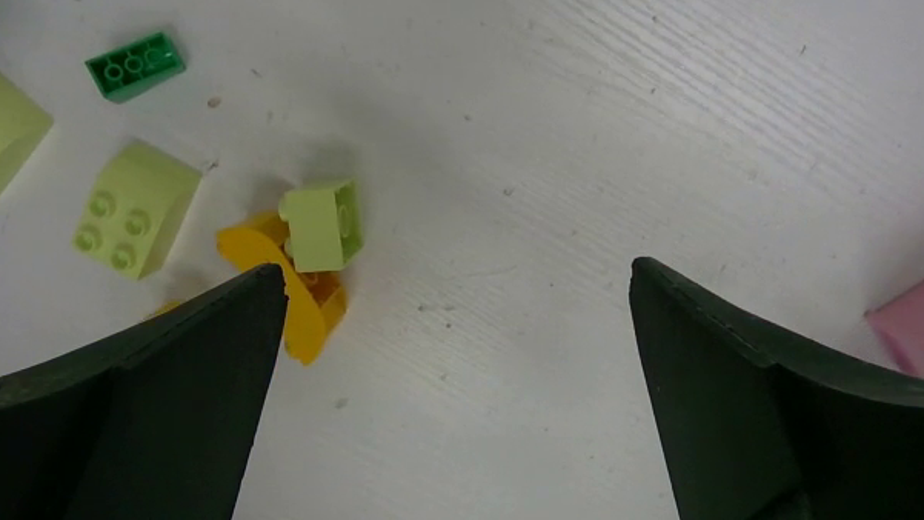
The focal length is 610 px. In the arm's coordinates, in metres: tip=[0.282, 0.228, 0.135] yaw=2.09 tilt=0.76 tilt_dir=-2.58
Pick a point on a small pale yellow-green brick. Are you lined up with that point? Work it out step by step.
Small pale yellow-green brick: at (319, 213)
Where the gripper would land if lowered straight down: (477, 211)
Gap right in the picture ≈ -0.058 m
Gap up in the picture ≈ 0.004 m
Picture right, in the arm's axes = (cos(yaw), sin(yaw)) = (cos(2.09), sin(2.09)) = (-0.496, 0.868)
Picture up, in the arm's axes = (-sin(yaw), cos(yaw)) = (-0.868, -0.496)
Move = gap right × picture right + gap up × picture up = -0.058 × (-0.496, 0.868) + 0.004 × (-0.868, -0.496) = (0.025, -0.052) m
Goal = tip + move = (0.282, 0.228) + (0.025, -0.052) = (0.307, 0.176) m
Length of the move = √(0.025² + (-0.052)²) = 0.058 m
Lined up (within 0.02 m)? 0.058 ≥ 0.02, so no
